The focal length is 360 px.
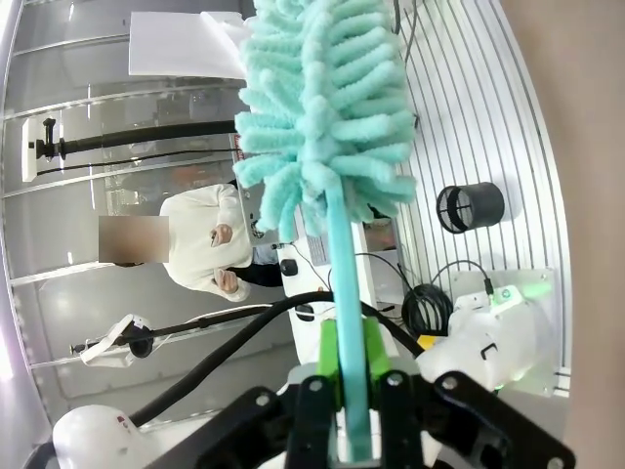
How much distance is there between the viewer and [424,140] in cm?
67.1

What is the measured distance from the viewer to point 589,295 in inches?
11.70

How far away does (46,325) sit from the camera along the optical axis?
2247 mm

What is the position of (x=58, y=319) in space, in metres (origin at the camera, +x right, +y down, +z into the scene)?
(-1.940, 0.603, 2.284)

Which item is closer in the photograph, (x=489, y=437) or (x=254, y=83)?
(x=489, y=437)

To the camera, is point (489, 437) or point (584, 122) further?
point (584, 122)

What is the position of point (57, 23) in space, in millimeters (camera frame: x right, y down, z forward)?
(-2288, -2026, 2232)

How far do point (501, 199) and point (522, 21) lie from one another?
0.946ft

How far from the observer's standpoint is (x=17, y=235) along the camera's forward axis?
7.135 feet

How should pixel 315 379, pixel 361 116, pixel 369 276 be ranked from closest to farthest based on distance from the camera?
pixel 315 379
pixel 361 116
pixel 369 276

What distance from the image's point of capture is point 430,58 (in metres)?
0.600

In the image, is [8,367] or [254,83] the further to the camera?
[8,367]

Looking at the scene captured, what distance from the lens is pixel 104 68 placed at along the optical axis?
8.043 ft

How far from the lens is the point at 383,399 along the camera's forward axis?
95 millimetres

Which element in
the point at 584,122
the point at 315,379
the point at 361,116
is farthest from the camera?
the point at 584,122

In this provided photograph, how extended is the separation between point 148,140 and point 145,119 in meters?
2.565

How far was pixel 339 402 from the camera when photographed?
11.5cm

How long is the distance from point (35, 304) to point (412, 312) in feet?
9.271

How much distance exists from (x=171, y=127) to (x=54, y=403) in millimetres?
3022

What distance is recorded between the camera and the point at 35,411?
83.88 inches

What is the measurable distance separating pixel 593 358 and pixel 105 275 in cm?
280.5

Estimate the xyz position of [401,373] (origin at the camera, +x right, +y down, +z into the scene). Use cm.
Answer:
(3.1, 4.1, 10.4)

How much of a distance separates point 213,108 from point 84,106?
3.676 ft
